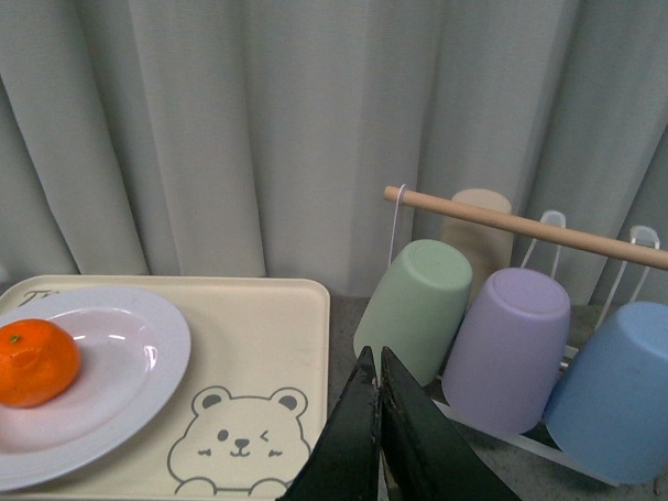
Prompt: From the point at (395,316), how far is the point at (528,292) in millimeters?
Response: 91 millimeters

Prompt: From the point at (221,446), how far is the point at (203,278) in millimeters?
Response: 227 millimeters

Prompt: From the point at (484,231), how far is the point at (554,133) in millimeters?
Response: 184 millimeters

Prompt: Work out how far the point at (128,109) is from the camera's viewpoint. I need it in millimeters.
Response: 433 millimeters

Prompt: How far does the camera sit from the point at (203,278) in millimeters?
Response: 531 millimeters

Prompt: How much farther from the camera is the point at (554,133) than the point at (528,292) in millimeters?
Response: 195 millimeters

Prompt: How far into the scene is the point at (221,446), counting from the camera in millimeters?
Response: 357 millimeters

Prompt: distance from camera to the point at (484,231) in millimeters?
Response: 374 millimeters

